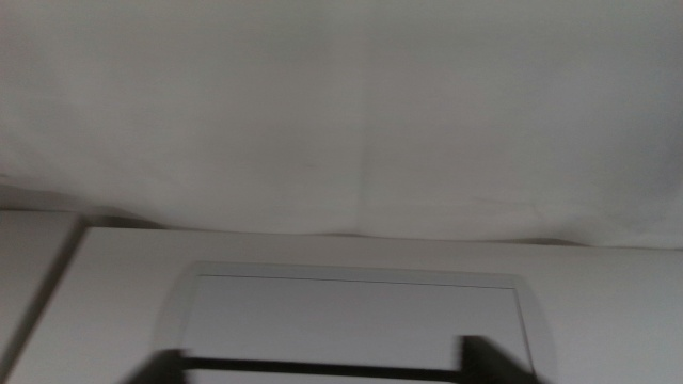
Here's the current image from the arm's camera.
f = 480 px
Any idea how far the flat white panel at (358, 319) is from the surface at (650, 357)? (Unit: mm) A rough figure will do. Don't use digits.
two hundred sixty-four millimetres
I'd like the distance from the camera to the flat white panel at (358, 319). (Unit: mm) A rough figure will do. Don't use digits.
four hundred sixty-six millimetres
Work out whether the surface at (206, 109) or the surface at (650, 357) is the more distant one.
the surface at (650, 357)
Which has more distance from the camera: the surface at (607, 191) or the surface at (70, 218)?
the surface at (70, 218)
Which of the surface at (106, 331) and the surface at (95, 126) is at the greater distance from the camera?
the surface at (106, 331)
